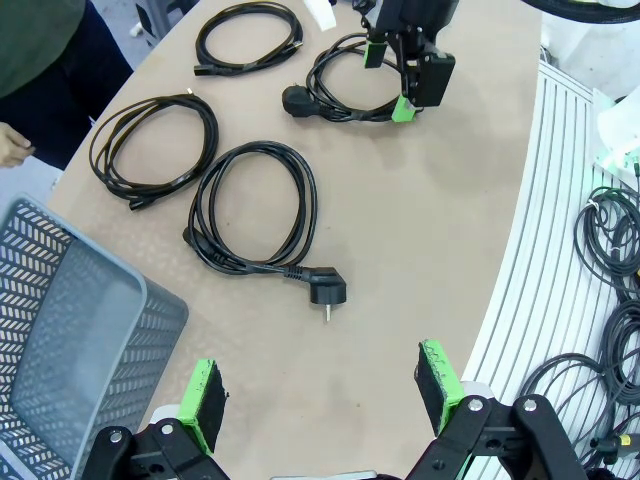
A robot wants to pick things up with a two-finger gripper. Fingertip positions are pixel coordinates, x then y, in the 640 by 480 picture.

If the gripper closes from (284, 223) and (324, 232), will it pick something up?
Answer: Yes

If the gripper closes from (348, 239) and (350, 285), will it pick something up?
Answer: No

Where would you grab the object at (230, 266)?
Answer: [[252, 245], [252, 290]]

